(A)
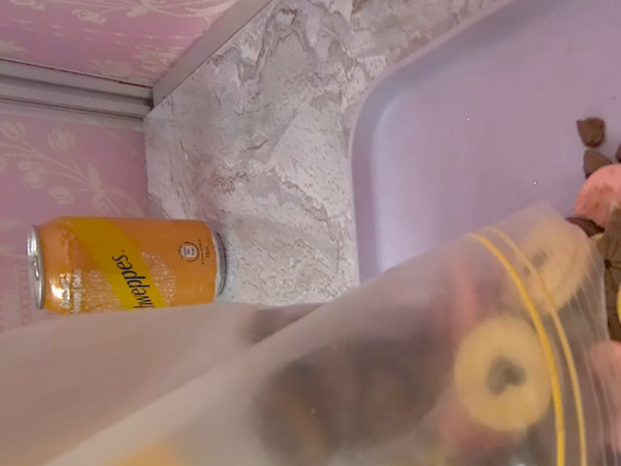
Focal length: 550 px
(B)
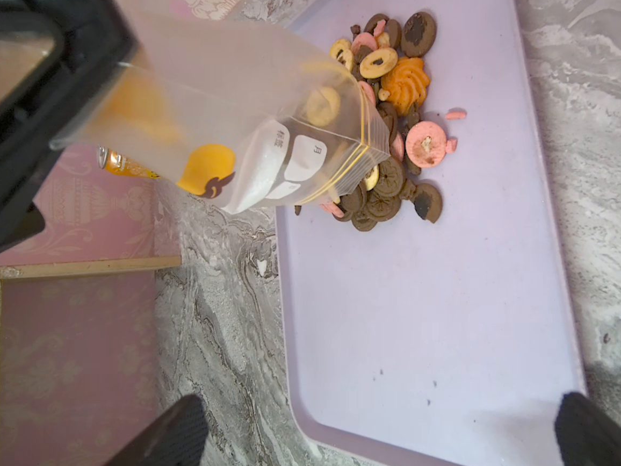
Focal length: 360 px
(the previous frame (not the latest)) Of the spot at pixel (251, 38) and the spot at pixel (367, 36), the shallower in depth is the spot at pixel (367, 36).
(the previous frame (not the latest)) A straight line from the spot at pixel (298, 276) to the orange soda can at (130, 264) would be 13.3 cm long.
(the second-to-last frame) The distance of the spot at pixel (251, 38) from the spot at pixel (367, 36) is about 14.5 cm.
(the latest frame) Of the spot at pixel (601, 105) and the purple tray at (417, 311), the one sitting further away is the purple tray at (417, 311).
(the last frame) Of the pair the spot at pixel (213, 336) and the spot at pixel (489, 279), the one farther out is the spot at pixel (213, 336).
